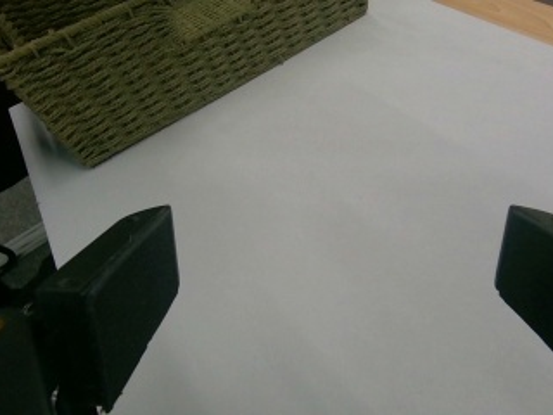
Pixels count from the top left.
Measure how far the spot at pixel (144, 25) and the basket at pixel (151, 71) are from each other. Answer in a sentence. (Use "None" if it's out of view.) The spot at pixel (144, 25) and the basket at pixel (151, 71) are 42mm apart.
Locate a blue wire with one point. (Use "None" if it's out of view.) None
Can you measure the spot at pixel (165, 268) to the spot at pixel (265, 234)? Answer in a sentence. The straight-line distance between the spot at pixel (165, 268) and the spot at pixel (265, 234) is 213mm.
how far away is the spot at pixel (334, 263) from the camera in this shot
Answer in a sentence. The spot at pixel (334, 263) has a depth from the camera of 272mm.
